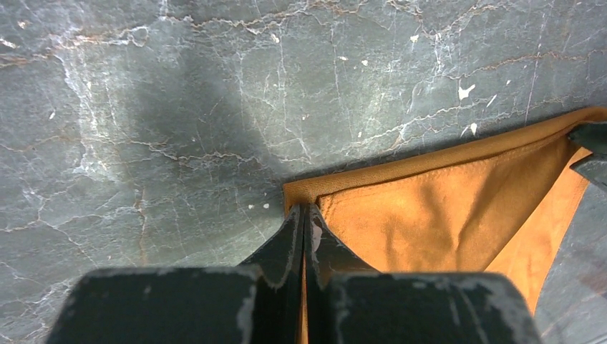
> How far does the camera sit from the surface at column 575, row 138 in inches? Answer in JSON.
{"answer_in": 8.2}
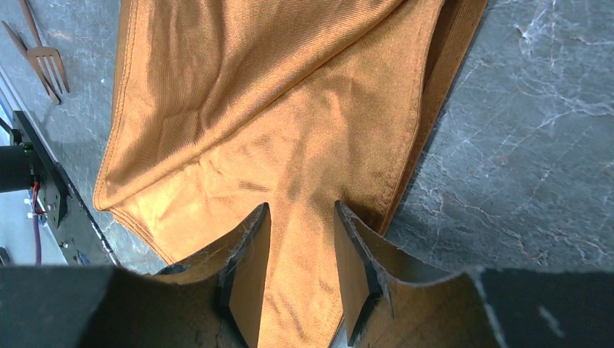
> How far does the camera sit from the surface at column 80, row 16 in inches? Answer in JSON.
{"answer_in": 12.1}
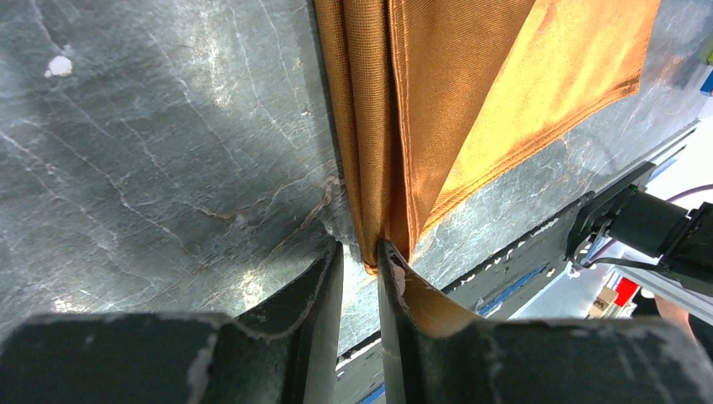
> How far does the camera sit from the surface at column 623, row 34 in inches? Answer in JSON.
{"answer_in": 8.7}
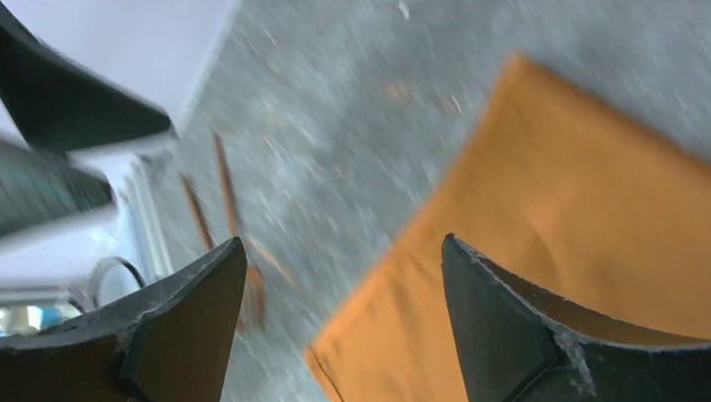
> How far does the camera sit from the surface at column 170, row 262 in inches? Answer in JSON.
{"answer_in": 20.3}
